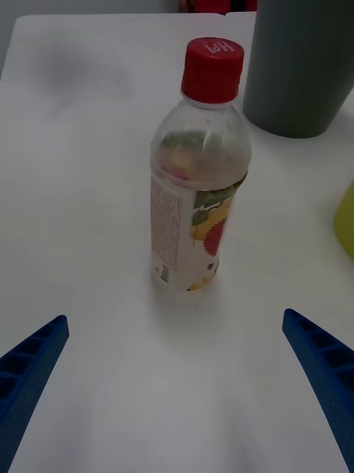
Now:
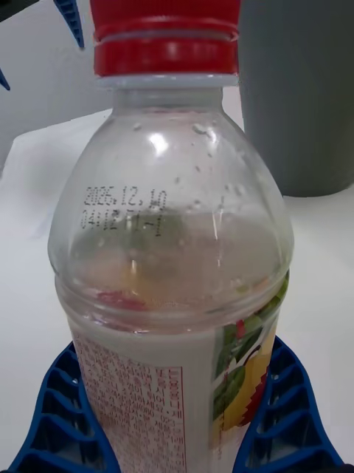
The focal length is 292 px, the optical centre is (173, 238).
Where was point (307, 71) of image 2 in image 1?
[311, 23]
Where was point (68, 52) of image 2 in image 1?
out of view
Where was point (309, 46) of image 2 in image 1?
[319, 0]
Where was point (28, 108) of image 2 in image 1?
out of view
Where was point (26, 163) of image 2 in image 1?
[35, 47]
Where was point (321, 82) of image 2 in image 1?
[320, 36]
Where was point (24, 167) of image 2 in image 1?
[33, 50]
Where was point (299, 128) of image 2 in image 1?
[292, 74]
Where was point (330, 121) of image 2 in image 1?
[317, 74]
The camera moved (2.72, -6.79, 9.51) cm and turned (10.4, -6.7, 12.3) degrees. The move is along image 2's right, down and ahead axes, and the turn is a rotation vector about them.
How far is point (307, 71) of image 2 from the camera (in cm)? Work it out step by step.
Same point in image 1: (311, 23)
Lens distortion: too large to triangulate
Depth ≈ 28.9 cm
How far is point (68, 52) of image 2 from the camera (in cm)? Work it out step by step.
Same point in image 1: out of view, so can't triangulate
Depth ≈ 74.7 cm
